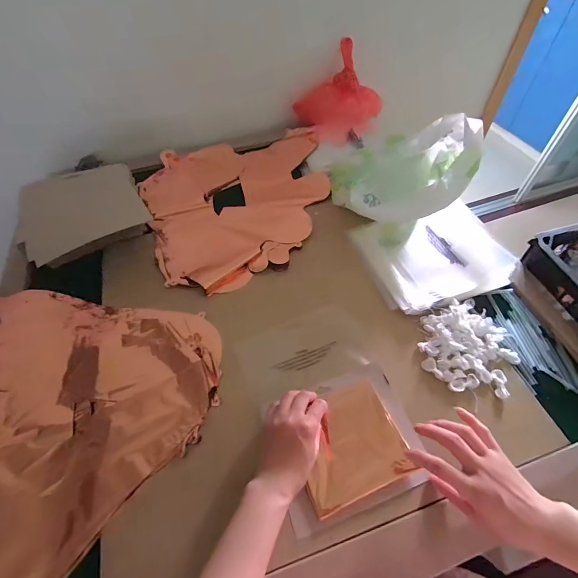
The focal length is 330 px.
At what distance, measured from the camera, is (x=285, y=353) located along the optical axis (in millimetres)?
520

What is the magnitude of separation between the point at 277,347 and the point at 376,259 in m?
0.248

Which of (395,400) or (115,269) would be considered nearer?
(395,400)

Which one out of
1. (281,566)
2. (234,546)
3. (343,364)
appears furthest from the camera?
(343,364)

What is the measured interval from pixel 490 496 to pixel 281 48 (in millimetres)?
953

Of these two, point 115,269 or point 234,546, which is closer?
point 234,546

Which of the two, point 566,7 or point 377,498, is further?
point 566,7

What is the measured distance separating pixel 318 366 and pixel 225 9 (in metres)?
0.820

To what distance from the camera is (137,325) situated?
0.545m

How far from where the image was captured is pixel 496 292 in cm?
59.0

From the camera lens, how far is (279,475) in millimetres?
375

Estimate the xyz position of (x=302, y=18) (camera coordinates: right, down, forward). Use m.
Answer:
(0.033, -0.638, 0.778)

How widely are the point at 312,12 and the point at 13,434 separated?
3.321ft

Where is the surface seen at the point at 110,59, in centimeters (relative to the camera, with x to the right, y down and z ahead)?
(-37.8, -48.7, 70.0)

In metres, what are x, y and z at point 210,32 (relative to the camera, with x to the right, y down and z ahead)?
(-0.181, -0.595, 0.765)

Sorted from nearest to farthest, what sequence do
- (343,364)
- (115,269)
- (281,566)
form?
(281,566), (343,364), (115,269)

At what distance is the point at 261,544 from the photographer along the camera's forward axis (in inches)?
13.16

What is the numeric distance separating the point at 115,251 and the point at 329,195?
45.6cm

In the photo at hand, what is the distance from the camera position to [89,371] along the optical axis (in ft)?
1.669

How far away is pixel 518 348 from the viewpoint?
516 mm

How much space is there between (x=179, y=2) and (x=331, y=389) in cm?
87.0

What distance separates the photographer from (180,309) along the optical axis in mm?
570

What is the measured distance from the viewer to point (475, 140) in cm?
57.9
